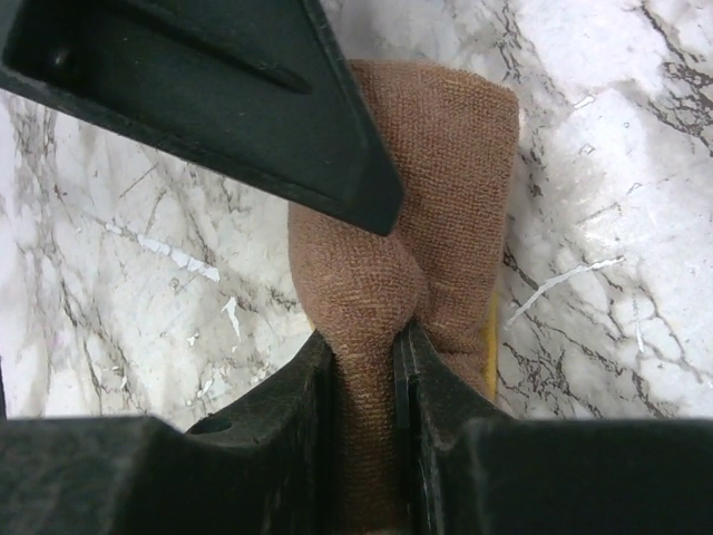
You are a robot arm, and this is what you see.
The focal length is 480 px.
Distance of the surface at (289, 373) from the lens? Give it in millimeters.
Maybe 102 millimeters.
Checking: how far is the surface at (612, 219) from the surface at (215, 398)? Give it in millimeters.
I'd say 179 millimeters.
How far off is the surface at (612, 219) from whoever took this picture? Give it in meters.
Roughly 0.153 meters from the viewpoint.
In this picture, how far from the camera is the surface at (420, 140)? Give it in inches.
The camera is 5.1 inches from the surface at (420, 140).
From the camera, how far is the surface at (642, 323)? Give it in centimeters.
Maybe 14.5 centimeters.
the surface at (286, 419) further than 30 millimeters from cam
yep
